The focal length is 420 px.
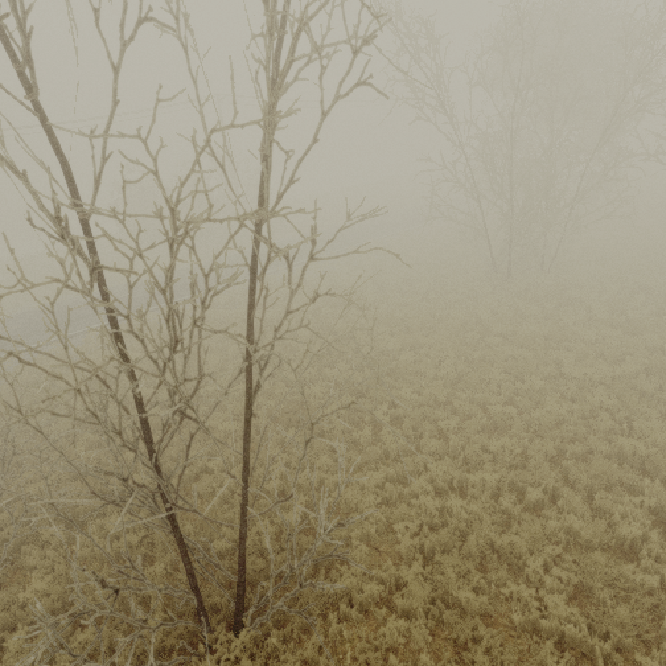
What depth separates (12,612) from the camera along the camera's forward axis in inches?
288

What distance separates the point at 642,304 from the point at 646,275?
214 cm

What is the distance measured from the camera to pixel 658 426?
1019 cm

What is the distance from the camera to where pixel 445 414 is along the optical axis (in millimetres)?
11469

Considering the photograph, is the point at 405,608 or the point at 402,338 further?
the point at 402,338

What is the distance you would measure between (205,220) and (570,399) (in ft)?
38.2

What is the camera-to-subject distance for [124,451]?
11565 mm

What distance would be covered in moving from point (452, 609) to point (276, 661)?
2.86 m

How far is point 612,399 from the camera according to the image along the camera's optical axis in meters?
10.9

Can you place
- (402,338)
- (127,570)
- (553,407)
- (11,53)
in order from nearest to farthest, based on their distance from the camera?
(11,53)
(127,570)
(553,407)
(402,338)

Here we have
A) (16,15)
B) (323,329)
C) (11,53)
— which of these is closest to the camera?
(16,15)

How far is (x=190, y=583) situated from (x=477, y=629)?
441 cm

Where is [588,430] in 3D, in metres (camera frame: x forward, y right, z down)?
(10.57, 5.97, 2.26)

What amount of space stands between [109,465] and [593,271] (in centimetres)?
2107

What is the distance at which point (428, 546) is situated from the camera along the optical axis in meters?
7.95

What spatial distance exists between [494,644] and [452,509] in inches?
93.1

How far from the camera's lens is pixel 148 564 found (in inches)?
321

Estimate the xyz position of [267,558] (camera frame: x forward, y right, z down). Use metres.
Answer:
(8.26, -1.29, 4.31)

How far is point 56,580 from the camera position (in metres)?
7.54

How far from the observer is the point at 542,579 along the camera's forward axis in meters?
7.56

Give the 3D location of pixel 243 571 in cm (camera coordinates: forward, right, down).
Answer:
(658, -139, 364)

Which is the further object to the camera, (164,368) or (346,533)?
(346,533)
